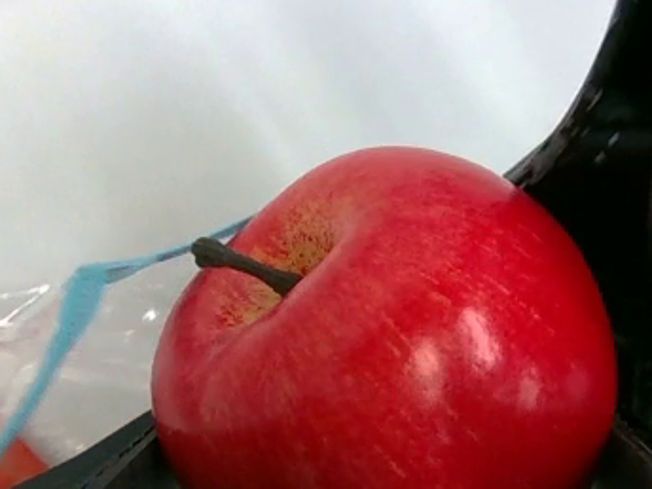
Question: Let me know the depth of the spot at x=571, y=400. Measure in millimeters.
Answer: around 102 millimeters

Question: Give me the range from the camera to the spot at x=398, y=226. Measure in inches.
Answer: around 4.1 inches

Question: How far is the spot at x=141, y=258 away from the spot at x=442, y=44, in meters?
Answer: around 0.166 meters

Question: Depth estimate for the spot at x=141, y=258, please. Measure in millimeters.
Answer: around 258 millimeters

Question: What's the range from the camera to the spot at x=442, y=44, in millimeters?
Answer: around 334 millimeters

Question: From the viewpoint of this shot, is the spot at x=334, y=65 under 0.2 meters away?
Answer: no

